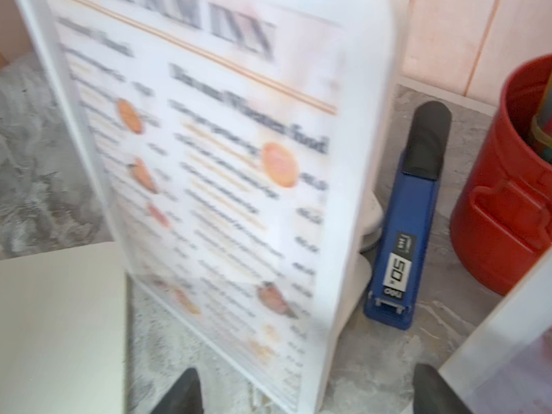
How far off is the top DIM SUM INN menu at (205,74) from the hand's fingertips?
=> roughly 8.9 centimetres
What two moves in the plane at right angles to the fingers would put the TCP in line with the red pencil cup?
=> right by 10.6 centimetres, up by 0.5 centimetres
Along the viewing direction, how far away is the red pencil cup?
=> roughly 17.5 centimetres
